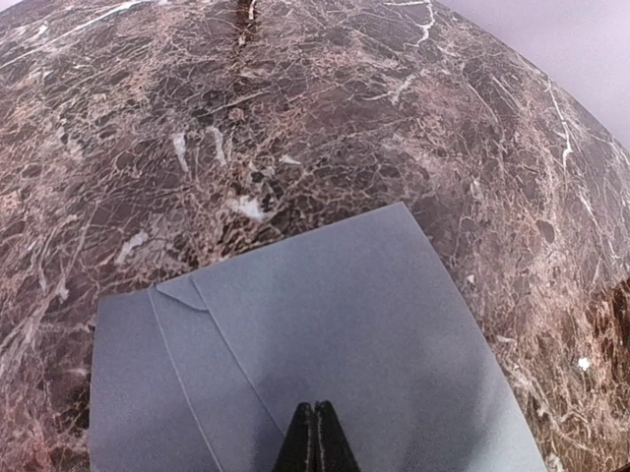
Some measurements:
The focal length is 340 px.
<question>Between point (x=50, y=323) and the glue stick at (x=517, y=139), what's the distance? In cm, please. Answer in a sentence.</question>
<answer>I don't see the glue stick anywhere in the frame.</answer>
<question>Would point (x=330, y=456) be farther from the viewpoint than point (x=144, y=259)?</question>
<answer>no</answer>
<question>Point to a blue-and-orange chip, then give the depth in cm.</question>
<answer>I don't see a blue-and-orange chip.</answer>
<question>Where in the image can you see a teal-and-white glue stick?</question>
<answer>No teal-and-white glue stick in view, so I can't say.</answer>
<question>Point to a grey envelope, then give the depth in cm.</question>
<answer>(x=325, y=325), 11.2cm</answer>
